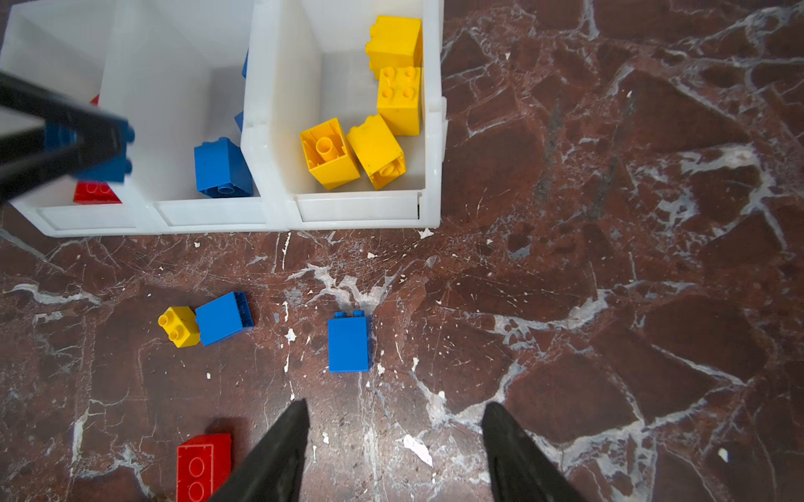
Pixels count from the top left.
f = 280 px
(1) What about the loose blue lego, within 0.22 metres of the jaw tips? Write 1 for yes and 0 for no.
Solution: 1
